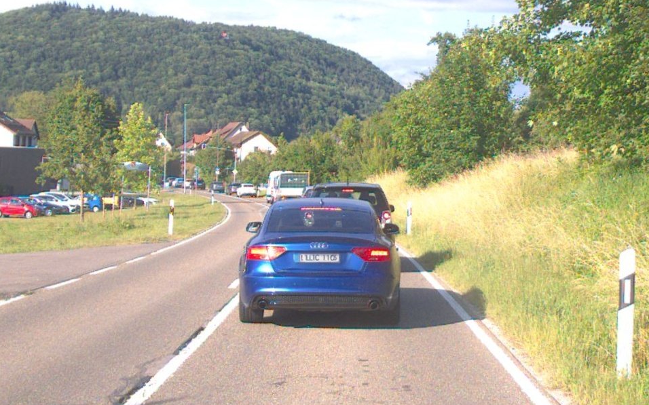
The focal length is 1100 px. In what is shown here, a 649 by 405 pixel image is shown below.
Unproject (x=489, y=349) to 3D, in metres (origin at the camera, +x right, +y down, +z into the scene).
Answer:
(1.61, 1.36, 10.60)

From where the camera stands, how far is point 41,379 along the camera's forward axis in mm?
8813

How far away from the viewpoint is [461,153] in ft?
185

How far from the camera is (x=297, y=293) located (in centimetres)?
1146

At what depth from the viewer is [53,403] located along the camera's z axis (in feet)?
25.5

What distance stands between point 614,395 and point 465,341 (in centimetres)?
325

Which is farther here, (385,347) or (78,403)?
(385,347)

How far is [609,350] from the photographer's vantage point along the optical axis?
9629mm

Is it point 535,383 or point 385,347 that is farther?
point 385,347

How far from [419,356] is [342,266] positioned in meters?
1.83

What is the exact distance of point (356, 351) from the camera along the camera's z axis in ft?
34.1

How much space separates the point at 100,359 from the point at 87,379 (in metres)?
1.05

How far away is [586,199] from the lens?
2463cm

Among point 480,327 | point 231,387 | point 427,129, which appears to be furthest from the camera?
point 427,129

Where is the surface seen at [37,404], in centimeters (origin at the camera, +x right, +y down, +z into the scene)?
(-197, 133, 773)

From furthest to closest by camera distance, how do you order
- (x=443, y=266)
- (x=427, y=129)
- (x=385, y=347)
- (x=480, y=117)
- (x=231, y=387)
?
(x=427, y=129) > (x=480, y=117) > (x=443, y=266) > (x=385, y=347) > (x=231, y=387)

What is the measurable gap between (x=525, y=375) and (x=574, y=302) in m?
3.77

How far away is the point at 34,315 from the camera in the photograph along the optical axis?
1311 centimetres

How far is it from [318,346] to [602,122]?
51.8ft

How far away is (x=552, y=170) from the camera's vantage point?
131ft

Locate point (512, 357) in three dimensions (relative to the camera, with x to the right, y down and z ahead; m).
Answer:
(1.73, 1.36, 10.05)

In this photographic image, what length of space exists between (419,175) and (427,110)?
362 cm

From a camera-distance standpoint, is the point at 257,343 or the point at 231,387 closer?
the point at 231,387
